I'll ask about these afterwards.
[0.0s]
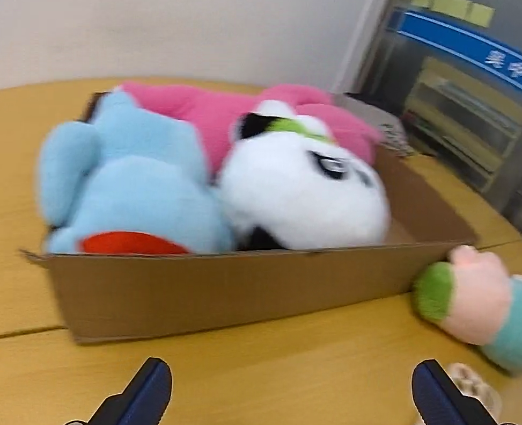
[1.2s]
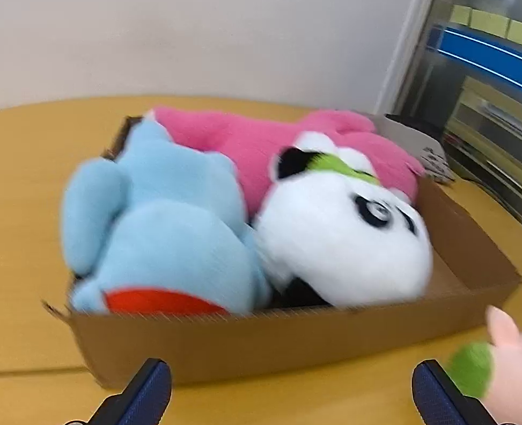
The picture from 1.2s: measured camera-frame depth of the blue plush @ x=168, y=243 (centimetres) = 18.3
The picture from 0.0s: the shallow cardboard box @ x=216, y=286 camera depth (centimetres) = 21.8
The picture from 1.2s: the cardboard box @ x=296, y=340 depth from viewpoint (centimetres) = 20.9
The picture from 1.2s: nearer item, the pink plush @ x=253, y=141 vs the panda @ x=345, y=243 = panda
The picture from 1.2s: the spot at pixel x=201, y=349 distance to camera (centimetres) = 18.9
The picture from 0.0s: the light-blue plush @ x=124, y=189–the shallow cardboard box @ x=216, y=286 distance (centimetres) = 9.0
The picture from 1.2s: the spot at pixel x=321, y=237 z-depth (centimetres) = 22.1
